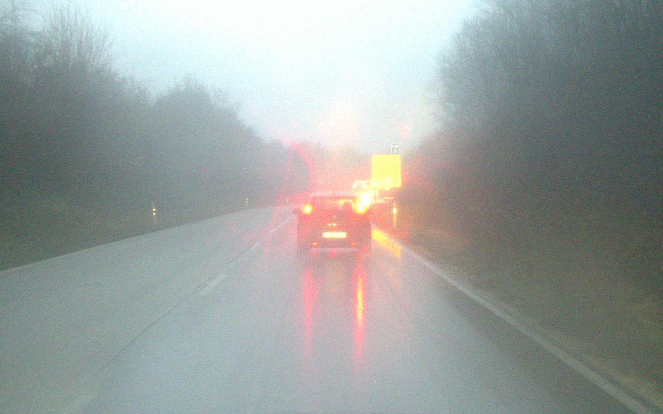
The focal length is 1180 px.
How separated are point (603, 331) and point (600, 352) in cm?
180

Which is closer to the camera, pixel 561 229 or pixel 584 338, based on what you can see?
pixel 584 338

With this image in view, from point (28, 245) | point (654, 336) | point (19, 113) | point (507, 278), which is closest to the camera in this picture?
point (654, 336)

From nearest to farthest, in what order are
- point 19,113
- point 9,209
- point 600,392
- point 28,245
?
point 600,392, point 28,245, point 9,209, point 19,113

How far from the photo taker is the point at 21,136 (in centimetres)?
3987

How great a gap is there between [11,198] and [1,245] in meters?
8.26

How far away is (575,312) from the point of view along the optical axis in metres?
14.4

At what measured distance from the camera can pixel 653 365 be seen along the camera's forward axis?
1057cm

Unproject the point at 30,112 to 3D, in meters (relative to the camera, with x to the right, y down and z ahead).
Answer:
(-10.45, -3.12, 41.35)

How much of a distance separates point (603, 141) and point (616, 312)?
28726 millimetres

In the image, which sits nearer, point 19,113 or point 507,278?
point 507,278

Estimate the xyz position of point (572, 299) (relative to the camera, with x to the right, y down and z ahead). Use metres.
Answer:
(3.20, 1.26, 15.58)

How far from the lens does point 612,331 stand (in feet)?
41.0

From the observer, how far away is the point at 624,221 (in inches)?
1117

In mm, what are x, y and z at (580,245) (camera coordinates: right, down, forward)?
(7220, 1208, 34021)

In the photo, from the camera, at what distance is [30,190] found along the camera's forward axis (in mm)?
41893

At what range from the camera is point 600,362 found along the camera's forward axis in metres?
10.5

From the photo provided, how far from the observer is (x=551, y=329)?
12896 millimetres

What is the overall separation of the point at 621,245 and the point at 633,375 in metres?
23.8

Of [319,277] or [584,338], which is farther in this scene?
[319,277]

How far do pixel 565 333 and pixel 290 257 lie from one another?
1307 centimetres

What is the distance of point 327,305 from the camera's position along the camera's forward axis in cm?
2517

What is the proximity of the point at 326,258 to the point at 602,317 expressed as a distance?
12207mm
